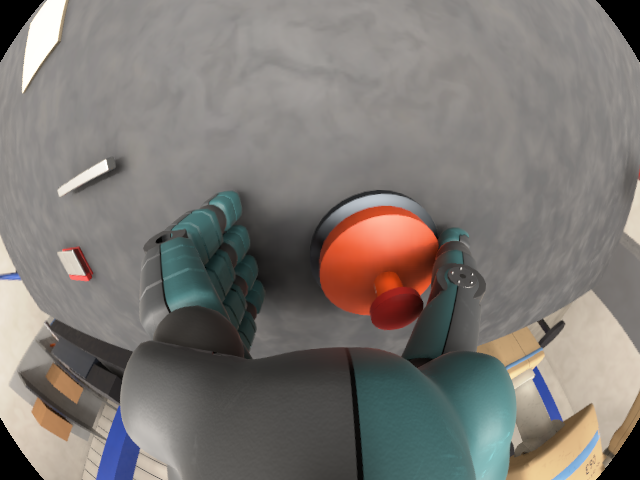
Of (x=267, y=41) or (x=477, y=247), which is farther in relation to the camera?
(x=477, y=247)

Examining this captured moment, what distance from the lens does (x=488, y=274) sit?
0.21 m

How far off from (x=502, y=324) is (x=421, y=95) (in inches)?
15.47

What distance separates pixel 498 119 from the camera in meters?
0.13

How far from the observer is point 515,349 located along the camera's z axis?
1.285 feet

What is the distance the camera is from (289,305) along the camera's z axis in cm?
22.5

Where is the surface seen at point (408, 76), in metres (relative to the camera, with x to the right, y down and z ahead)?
(0.063, -0.117, 0.119)

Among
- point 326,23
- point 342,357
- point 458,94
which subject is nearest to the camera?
point 342,357

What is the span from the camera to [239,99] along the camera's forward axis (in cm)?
12.7

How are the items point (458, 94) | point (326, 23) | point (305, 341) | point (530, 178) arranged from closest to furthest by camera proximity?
point (326, 23) < point (458, 94) < point (530, 178) < point (305, 341)

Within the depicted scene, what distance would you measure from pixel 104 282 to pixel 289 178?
332 mm

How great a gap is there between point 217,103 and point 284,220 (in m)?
0.11

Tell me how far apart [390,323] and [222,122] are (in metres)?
0.18

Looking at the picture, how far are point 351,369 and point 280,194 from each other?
0.494 ft

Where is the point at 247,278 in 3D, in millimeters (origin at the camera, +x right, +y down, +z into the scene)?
(-56, 30, 163)

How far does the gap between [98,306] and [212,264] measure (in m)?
0.40

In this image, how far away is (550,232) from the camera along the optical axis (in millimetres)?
185

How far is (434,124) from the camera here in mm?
136

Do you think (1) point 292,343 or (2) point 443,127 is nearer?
(2) point 443,127

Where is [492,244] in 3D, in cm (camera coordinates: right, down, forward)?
(19.1, 0.5, 19.2)

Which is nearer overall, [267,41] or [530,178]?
[267,41]

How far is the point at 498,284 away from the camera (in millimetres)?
225

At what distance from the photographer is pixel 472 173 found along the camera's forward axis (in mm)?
154
